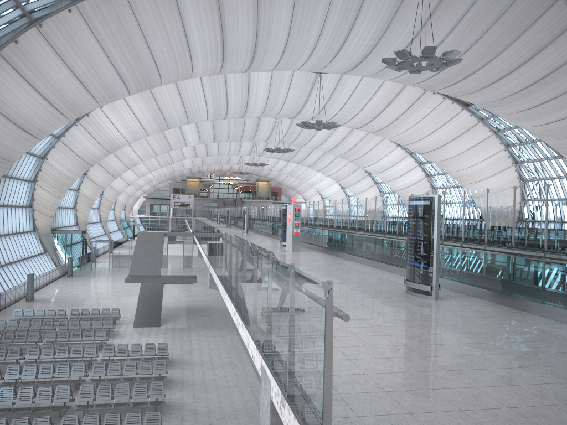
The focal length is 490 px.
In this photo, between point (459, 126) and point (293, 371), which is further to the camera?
point (459, 126)

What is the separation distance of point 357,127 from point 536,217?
45634 mm

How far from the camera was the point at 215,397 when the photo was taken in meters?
17.1

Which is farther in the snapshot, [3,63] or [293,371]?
[3,63]

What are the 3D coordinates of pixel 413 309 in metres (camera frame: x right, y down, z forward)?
(2.09, 1.55, 7.86)

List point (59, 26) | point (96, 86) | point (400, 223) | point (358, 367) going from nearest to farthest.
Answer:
point (358, 367), point (400, 223), point (59, 26), point (96, 86)

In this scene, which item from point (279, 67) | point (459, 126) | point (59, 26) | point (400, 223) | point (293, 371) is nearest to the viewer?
point (293, 371)

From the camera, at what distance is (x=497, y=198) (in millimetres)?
11247

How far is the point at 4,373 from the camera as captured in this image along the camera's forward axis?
18839mm

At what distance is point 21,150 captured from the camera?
29.8 metres

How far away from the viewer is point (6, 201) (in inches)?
1499

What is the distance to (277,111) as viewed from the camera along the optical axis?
50.5 metres

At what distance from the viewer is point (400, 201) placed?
16.3 metres

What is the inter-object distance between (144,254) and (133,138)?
2227 cm

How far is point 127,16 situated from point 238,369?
59.6 feet

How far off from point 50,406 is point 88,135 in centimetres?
3301

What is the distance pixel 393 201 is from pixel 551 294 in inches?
372

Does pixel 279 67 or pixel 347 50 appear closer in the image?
pixel 347 50

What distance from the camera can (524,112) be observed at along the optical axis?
36831 millimetres

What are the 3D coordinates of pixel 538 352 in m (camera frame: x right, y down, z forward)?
(2.83, 1.56, 5.45)

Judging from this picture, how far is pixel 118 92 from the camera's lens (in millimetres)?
30528

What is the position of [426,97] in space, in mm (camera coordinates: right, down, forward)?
(13671, -11017, 47083)

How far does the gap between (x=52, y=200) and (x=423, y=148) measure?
127 ft
